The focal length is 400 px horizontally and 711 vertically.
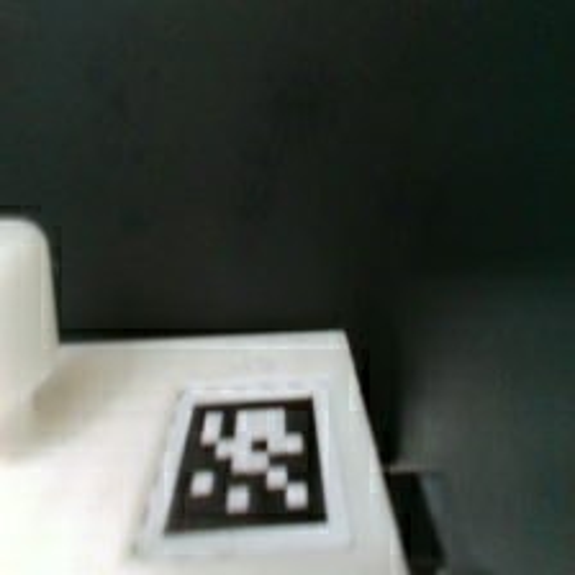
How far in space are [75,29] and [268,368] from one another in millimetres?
49

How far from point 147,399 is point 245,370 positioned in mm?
16

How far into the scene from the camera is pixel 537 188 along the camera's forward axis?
0.082 meters

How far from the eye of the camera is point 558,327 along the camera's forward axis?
0.088m

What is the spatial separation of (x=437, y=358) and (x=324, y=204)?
3.2 centimetres

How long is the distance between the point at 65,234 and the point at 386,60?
2.56 inches

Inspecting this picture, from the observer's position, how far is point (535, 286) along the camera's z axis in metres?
0.086

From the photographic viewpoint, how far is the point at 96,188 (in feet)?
0.259

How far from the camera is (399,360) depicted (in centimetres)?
8.8

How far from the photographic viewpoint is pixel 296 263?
0.273 feet

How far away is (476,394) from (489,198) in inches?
0.97

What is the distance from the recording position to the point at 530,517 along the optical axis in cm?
9.6

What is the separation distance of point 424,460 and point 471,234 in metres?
0.030

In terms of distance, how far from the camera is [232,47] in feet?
0.247

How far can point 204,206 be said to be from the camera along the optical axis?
0.080 m

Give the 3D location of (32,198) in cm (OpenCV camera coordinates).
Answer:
(-5.0, -0.9, 7.9)

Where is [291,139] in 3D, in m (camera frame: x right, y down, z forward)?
(0.000, -0.016, 0.079)

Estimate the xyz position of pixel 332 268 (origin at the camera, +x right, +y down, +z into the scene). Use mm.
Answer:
(8, -2, 84)
